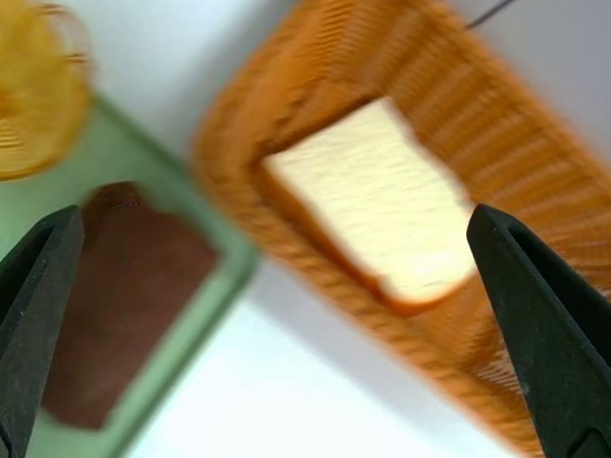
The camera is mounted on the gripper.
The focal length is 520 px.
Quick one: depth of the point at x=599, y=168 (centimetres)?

About 37.6cm

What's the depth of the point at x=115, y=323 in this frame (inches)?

About 9.7in

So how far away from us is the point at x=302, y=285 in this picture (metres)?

About 0.366m

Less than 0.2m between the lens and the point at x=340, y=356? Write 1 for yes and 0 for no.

0

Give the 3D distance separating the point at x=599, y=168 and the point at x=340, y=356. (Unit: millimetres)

About 215mm

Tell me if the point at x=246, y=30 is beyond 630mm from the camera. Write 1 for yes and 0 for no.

0

